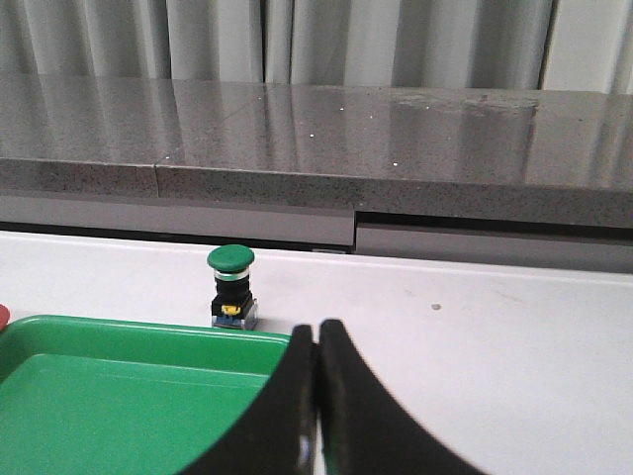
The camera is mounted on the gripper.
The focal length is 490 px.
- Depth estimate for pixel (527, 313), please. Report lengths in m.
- 0.460 m
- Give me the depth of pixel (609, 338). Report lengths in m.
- 0.426 m
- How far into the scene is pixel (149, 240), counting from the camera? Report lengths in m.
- 0.604 m
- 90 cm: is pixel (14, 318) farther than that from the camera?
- no
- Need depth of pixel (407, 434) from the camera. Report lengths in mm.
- 69 mm
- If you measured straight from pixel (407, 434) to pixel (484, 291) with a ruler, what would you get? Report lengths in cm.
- 45.4 cm
